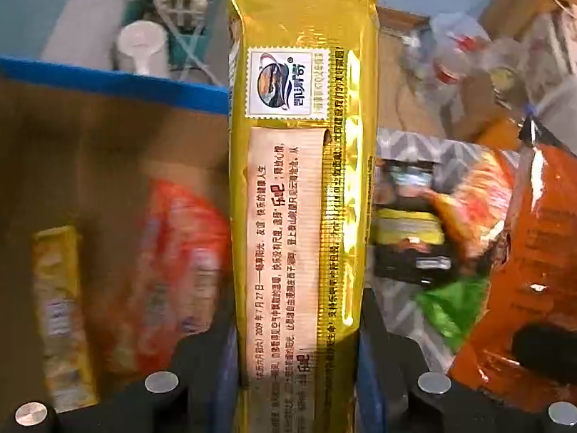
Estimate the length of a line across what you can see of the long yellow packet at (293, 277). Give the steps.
True span ≈ 3.0 cm
Opposite edges: (233, 274), (362, 281)
Span in pixels = √((362 − 233)² + (281 − 274)²) = 129 px
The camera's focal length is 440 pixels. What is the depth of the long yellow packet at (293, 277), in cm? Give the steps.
Distance from the camera = focal length × true span ÷ span in pixels = 440 × 3.0 ÷ 129 = 10.2 cm
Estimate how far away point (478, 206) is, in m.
0.34
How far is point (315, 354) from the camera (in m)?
0.10
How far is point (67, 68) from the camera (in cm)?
25.5
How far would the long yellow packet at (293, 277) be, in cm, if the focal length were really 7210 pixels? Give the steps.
Distance from the camera = focal length × true span ÷ span in pixels = 7210 × 3.0 ÷ 129 = 167.7 cm
